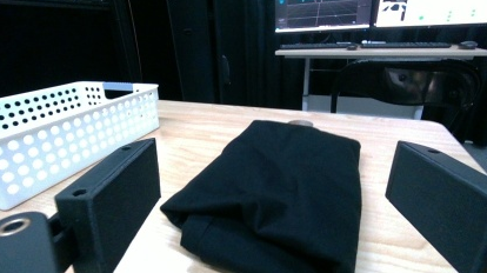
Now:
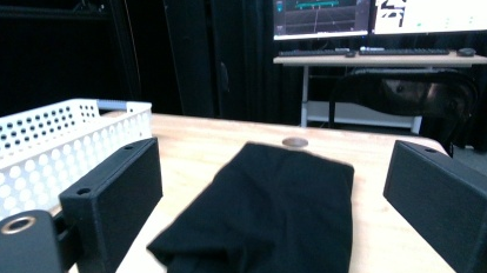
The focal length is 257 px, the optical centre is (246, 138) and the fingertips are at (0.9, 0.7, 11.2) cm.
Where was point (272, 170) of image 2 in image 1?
[280, 143]
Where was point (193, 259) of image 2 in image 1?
[207, 218]
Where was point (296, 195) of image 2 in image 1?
[305, 165]
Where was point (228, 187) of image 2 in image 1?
[238, 157]
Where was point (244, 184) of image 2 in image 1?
[253, 154]
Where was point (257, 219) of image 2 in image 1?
[268, 184]
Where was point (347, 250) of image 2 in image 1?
[357, 212]
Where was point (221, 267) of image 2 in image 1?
[236, 225]
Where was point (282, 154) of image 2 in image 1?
[290, 129]
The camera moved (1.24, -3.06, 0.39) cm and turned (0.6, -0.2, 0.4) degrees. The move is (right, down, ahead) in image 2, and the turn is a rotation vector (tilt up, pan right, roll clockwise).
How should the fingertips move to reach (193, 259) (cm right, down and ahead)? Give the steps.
Match in image 1: (207, 218)
Lens distortion: small
Without the rotation = (207, 218) rotated by (-0.6, 0.2, -0.4) degrees = (208, 221)
Shift in y = 221 − 259 = -38 px
Pixels from centre = 221 − 138 = 83 px
Depth = (focal length × move down − pixels from centre × move ahead) / shift = (257 × (-3.06) − 83 × 0.39) / (-38) = (-786.42 − 32.37) / (-38) = -818.79 / (-38) = 21.5 cm
Right of the camera = (x − centre x) × depth / focal length = (193 − 246) × 21.5 / 257 = -4.4 cm
Down from the camera = (y − centre y) × depth / focal length = (259 − 138) × 21.5 / 257 = 10.1 cm
Offset = (right, down, depth) − fingertips = (-4.4, 10.1, 21.5) − (0.9, 0.7, 11.2) = (-5.3, 9.4, 10.3) cm
Between the fingers? no
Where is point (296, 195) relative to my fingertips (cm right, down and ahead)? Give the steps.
Match in image 1: (305, 165)
Lens distortion: small
Without the rotation = (305, 165) rotated by (-0.6, 0.2, -0.4) degrees = (306, 167)
Shift in y = 167 − 195 = -28 px
Pixels from centre = 167 − 138 = 29 px
Depth = (focal length × move down − pixels from centre × move ahead) / shift = (257 × (-3.06) − 29 × 0.39) / (-28) = (-786.42 − 11.31) / (-28) = -797.73 / (-28) = 28.5 cm
Right of the camera = (x − centre x) × depth / focal length = (296 − 246) × 28.5 / 257 = 5.5 cm
Down from the camera = (y − centre y) × depth / focal length = (195 − 138) × 28.5 / 257 = 6.3 cm
Offset = (right, down, depth) − fingertips = (5.5, 6.3, 28.5) − (0.9, 0.7, 11.2) = (4.6, 5.6, 17.3) cm
Between the fingers? no
